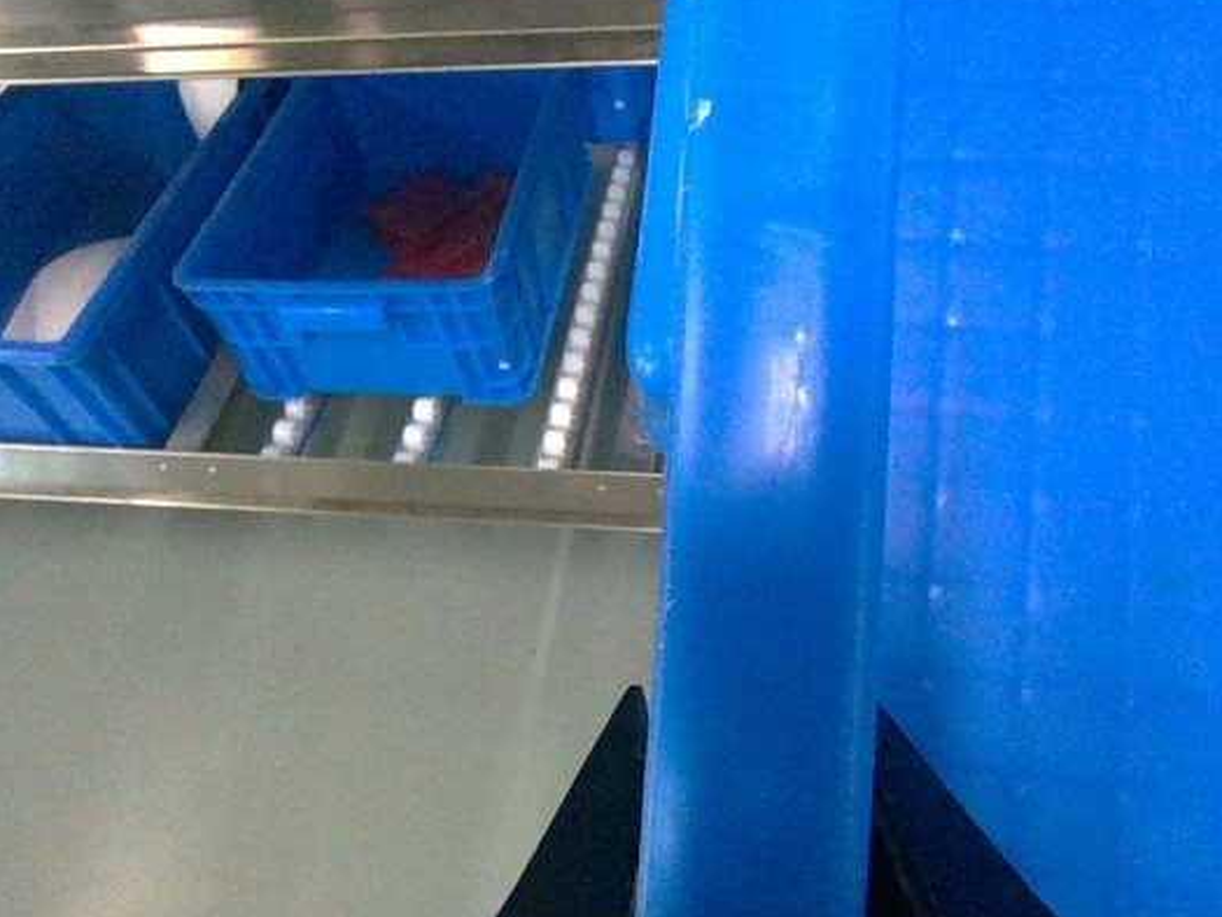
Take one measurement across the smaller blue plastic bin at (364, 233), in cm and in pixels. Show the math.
Actual span: about 36.6 cm
Opposite edges: (203, 228), (573, 240)
Span in the image = sqrt((573 - 203)^2 + (240 - 228)^2) = 370 px
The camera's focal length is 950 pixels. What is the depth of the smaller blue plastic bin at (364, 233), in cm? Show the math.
Distance from the camera = focal length * actual span / span in the image = 950 * 36.6 / 370 = 94.0 cm
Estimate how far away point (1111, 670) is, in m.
0.21
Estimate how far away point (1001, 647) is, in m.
0.21
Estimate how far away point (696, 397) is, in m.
0.07
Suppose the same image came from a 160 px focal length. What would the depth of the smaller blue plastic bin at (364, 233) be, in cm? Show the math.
Distance from the camera = focal length * actual span / span in the image = 160 * 36.6 / 370 = 15.8 cm
